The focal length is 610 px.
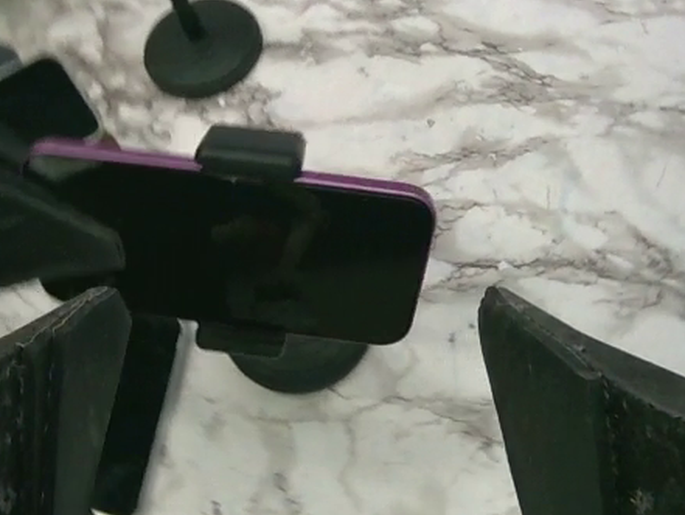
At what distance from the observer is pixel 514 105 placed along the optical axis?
492 millimetres

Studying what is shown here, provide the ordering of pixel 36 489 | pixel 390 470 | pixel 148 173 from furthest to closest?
pixel 390 470, pixel 148 173, pixel 36 489

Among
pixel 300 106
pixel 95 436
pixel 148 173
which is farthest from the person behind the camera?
pixel 300 106

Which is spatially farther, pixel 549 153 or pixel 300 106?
pixel 300 106

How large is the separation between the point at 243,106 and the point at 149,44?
0.11m

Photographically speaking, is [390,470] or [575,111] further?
[575,111]

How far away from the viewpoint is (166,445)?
0.43 meters

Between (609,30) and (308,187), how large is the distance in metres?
0.42

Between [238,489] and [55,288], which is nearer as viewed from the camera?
[55,288]

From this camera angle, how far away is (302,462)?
415mm

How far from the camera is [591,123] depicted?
477 millimetres

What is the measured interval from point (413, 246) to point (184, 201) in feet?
0.27

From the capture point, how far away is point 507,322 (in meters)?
0.13

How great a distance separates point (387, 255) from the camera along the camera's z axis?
21.4 centimetres

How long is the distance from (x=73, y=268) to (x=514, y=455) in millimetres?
164

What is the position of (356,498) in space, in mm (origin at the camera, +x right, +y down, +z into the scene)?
(9, 155, 403)

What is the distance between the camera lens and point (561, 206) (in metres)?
0.46

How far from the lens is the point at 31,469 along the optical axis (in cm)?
10.1

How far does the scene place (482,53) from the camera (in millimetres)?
514

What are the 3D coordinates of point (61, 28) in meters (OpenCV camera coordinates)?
(-0.287, -0.233, 0.596)

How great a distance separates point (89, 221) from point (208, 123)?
0.33 meters

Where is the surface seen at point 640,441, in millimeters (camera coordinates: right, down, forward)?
(36, 22, 75)
